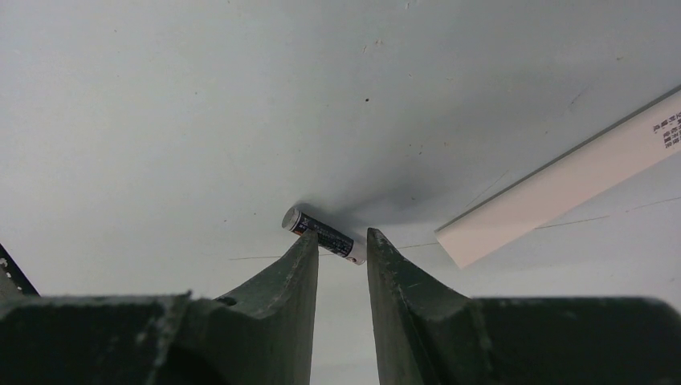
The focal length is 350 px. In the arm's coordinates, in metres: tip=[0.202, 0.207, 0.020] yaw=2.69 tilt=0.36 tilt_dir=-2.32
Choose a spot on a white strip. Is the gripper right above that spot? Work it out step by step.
White strip: at (630, 147)
Spot straight below the gripper: (339, 220)
Gap right in the image ≈ 0.126 m
Gap up in the image ≈ 0.033 m
Image right, in the arm's axes = (cos(yaw), sin(yaw)) = (cos(2.69), sin(2.69)) = (-0.900, 0.436)
Image up, in the arm's axes = (-sin(yaw), cos(yaw)) = (-0.436, -0.900)
Move = gap right × image right + gap up × image up = 0.126 × (-0.900, 0.436) + 0.033 × (-0.436, -0.900) = (-0.128, 0.025) m
Goal = tip + move = (0.202, 0.207) + (-0.128, 0.025) = (0.074, 0.232) m
Distance to move = √((-0.128)² + 0.025²) = 0.130 m
Lined up (within 0.02 m)? 0.130 ≥ 0.02, so no
